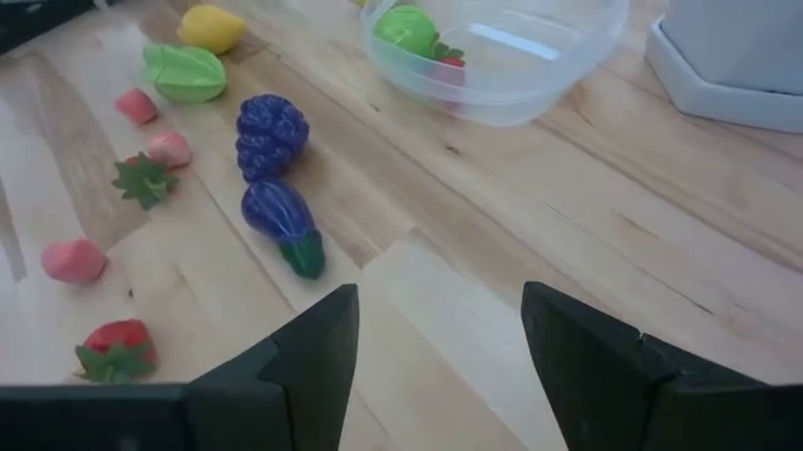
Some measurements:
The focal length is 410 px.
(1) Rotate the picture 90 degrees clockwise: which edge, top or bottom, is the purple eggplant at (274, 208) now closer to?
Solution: top
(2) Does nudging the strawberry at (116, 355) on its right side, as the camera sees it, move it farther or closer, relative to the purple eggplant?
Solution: farther
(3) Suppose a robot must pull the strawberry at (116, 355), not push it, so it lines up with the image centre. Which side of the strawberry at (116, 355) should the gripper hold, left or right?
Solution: right
